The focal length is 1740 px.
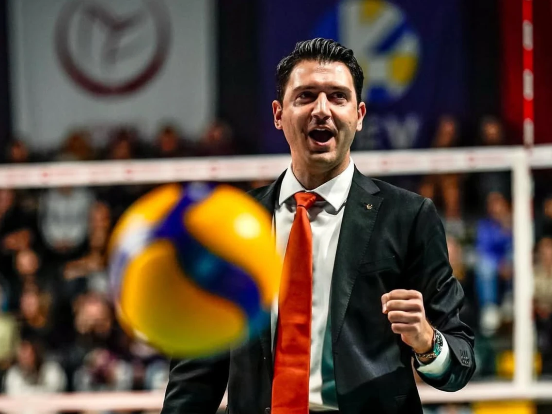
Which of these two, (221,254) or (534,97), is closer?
(221,254)

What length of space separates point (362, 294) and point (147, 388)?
20.5 ft

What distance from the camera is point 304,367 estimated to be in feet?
12.5

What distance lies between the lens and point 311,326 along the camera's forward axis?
390cm

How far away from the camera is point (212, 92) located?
1767 cm

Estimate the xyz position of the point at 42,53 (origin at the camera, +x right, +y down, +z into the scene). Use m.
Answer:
(-2.39, -1.57, 17.80)

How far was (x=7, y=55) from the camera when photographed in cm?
1825

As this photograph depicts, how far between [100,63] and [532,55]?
8294mm

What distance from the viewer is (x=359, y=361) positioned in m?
3.79

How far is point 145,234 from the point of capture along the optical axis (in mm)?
3807

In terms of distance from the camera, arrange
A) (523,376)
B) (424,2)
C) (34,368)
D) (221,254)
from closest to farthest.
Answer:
1. (221,254)
2. (523,376)
3. (34,368)
4. (424,2)

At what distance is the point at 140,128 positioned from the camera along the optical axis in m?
17.7

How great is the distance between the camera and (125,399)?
28.2ft

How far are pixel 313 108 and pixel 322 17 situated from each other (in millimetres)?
12686

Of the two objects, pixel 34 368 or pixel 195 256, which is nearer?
pixel 195 256

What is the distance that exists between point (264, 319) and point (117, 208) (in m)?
8.30

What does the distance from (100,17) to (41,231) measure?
5.77 m

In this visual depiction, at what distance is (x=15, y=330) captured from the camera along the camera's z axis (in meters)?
11.1

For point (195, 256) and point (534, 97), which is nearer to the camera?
point (195, 256)

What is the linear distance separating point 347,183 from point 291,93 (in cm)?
26

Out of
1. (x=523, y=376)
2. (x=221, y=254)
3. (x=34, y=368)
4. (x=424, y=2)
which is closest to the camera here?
(x=221, y=254)

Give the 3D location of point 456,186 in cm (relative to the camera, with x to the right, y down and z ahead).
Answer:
(122, -14, 1173)

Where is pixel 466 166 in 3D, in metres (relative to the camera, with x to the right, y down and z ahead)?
(0.93, -0.20, 8.52)
